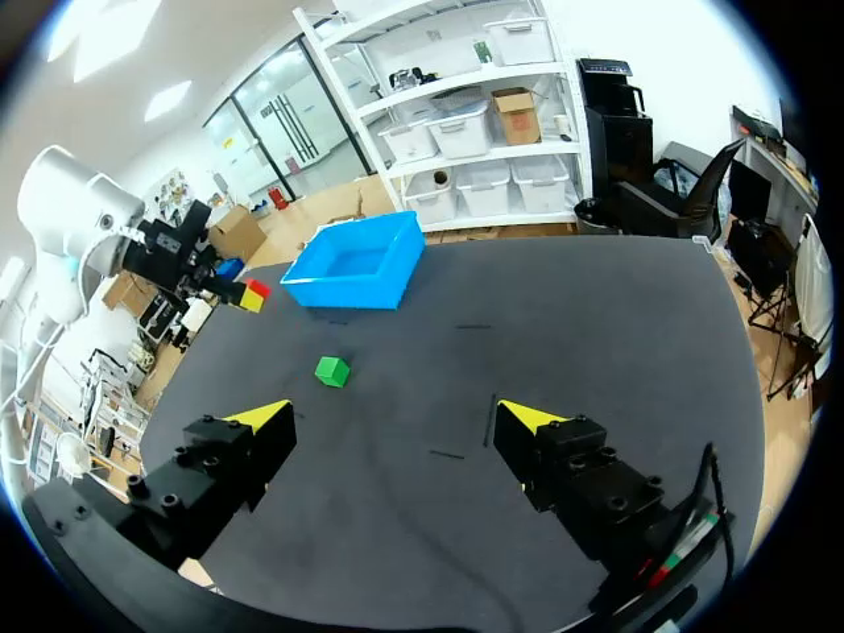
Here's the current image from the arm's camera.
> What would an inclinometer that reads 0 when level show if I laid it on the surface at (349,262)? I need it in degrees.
about 3°
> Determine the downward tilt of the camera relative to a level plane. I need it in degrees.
about 46°
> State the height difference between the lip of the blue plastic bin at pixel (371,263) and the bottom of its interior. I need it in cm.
about 7 cm
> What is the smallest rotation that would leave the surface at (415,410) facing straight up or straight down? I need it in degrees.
about 0°
